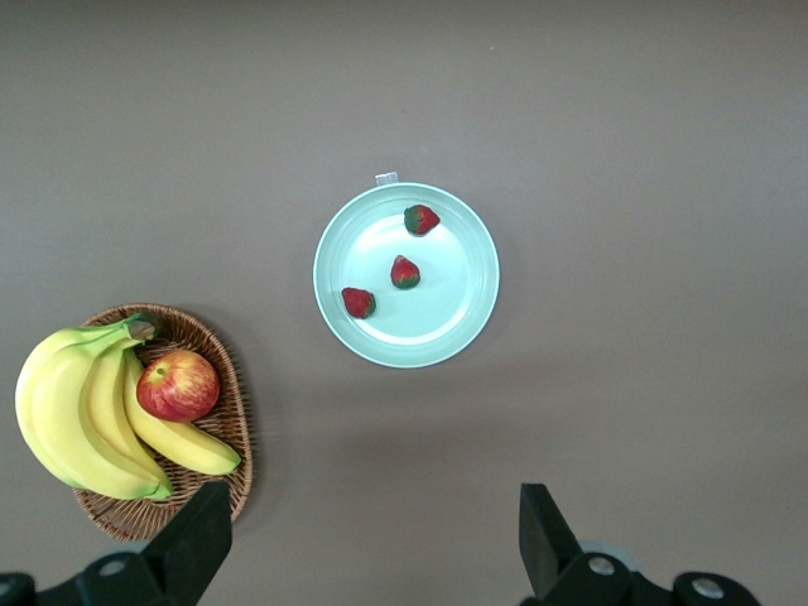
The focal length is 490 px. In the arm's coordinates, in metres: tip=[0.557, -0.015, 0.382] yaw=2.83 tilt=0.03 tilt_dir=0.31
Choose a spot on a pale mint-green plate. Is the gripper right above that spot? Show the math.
Pale mint-green plate: pixel (419, 325)
Where the gripper would land: (406, 329)
Gap right in the image ≈ 0.016 m
Gap up in the image ≈ 0.004 m
Image right, in the arm's axes = (cos(yaw), sin(yaw)) = (cos(2.83), sin(2.83)) = (-0.952, 0.307)
Image up, in the arm's axes = (-sin(yaw), cos(yaw)) = (-0.307, -0.952)
Move = gap right × image right + gap up × image up = 0.016 × (-0.952, 0.307) + 0.004 × (-0.307, -0.952) = (-0.016, 0.001) m
Goal = tip + move = (0.557, -0.015) + (-0.016, 0.001) = (0.541, -0.014) m
Distance to move = √((-0.016)² + 0.001²) = 0.016 m
Lined up (within 0.02 m)? 0.016 < 0.02, so yes
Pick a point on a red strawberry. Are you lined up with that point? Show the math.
Red strawberry: pixel (419, 217)
Where the gripper would land: (406, 329)
Gap right in the image ≈ 0.018 m
Gap up in the image ≈ 0.120 m
Image right, in the arm's axes = (cos(yaw), sin(yaw)) = (cos(2.83), sin(2.83)) = (-0.952, 0.307)
Image up, in the arm's axes = (-sin(yaw), cos(yaw)) = (-0.307, -0.952)
Move = gap right × image right + gap up × image up = 0.018 × (-0.952, 0.307) + 0.120 × (-0.307, -0.952) = (-0.054, -0.109) m
Goal = tip + move = (0.557, -0.015) + (-0.054, -0.109) = (0.503, -0.124) m
Distance to move = √((-0.054)² + (-0.109)²) = 0.122 m
Lined up (within 0.02 m)? 0.122 ≥ 0.02, so no
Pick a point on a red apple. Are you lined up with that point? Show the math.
Red apple: pixel (178, 385)
Where the gripper would land: (406, 329)
Gap right in the image ≈ -0.227 m
Gap up in the image ≈ -0.044 m
Image right, in the arm's axes = (cos(yaw), sin(yaw)) = (cos(2.83), sin(2.83)) = (-0.952, 0.307)
Image up, in the arm's axes = (-sin(yaw), cos(yaw)) = (-0.307, -0.952)
Move = gap right × image right + gap up × image up = -0.227 × (-0.952, 0.307) + (-0.044) × (-0.307, -0.952) = (0.230, -0.028) m
Goal = tip + move = (0.557, -0.015) + (0.230, -0.028) = (0.787, -0.043) m
Distance to move = √(0.230² + (-0.028)²) = 0.232 m
Lined up (within 0.02 m)? 0.232 ≥ 0.02, so no
